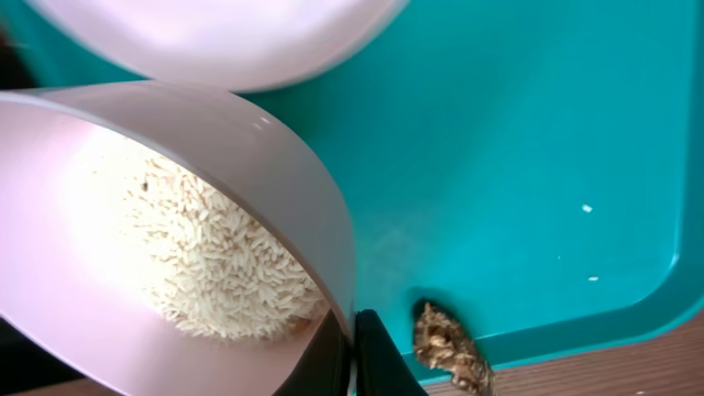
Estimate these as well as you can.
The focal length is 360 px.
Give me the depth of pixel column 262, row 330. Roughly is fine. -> 14 centimetres
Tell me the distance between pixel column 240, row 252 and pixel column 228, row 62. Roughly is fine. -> 9 centimetres
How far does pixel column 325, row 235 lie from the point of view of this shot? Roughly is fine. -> 9 centimetres
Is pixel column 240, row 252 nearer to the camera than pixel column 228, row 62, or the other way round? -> pixel column 240, row 252
